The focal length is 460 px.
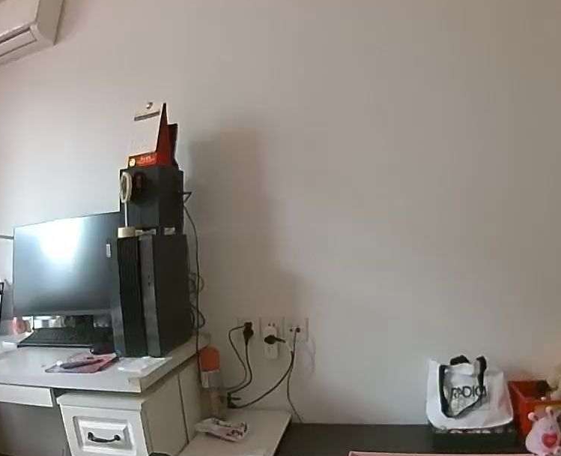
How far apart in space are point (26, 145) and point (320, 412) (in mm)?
1854

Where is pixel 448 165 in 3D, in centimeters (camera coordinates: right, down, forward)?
(58.0, -23.6, 159.9)

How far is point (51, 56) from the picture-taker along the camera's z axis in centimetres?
206.1

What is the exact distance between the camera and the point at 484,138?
156.7 cm

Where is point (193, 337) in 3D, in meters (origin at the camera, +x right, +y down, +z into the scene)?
(-0.339, 0.403, 1.757)

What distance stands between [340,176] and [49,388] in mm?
1229

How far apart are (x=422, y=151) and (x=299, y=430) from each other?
1.121m

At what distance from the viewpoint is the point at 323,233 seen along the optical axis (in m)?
1.702

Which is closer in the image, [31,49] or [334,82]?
[334,82]

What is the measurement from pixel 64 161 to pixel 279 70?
1.030 meters

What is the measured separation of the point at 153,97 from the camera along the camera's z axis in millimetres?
1895

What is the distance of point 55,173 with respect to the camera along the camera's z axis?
201.2 cm

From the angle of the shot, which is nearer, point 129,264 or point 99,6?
point 129,264

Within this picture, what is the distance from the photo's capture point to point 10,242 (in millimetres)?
2080

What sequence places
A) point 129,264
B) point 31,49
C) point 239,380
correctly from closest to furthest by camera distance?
point 129,264
point 239,380
point 31,49

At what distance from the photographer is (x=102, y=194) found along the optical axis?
1.938m

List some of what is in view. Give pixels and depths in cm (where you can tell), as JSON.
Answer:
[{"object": "small pink plush", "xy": [545, 434], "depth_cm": 123.6}, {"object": "tote bag", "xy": [467, 397], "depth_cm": 144.9}, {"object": "low dark bench", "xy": [362, 442]}, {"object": "white desk", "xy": [25, 374], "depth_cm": 142.7}]

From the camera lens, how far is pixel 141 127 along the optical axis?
165.5cm
